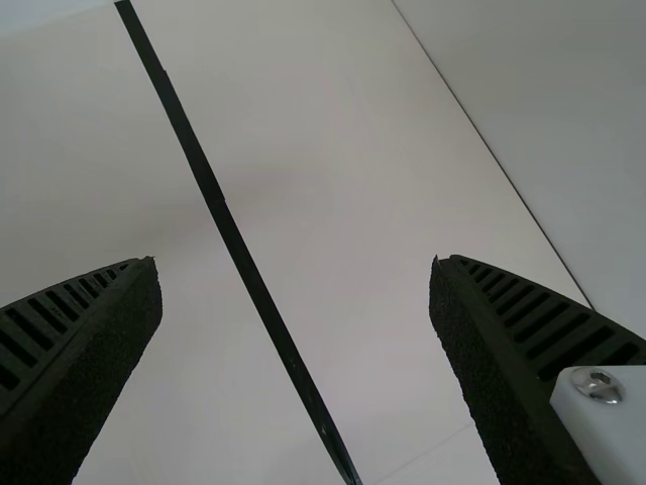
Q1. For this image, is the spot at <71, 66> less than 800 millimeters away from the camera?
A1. Yes.

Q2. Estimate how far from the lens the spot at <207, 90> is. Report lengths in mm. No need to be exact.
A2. 456 millimeters.

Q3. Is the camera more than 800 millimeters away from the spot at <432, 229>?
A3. No.

